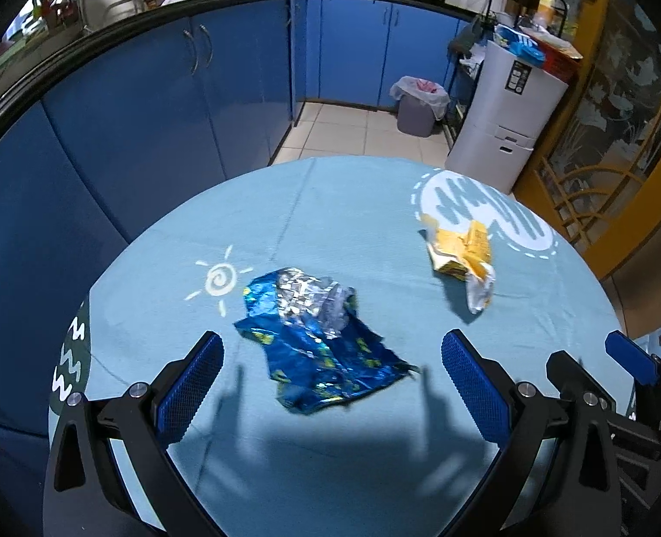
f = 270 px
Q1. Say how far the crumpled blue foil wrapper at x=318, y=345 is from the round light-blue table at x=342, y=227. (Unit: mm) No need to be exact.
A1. I get 103 millimeters.

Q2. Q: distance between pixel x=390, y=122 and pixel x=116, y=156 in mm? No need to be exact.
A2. The distance is about 1481 millimeters.

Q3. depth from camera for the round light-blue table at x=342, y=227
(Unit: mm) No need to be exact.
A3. Roughly 193 millimeters.

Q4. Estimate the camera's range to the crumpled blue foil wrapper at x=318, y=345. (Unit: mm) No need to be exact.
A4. Maybe 113 millimeters.

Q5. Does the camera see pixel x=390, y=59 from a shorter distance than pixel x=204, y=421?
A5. nope

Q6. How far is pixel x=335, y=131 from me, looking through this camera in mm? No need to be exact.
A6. 1309 millimeters, roughly.

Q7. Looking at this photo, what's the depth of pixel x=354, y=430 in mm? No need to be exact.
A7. About 124 millimeters.

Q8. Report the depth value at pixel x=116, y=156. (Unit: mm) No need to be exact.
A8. About 292 millimeters.

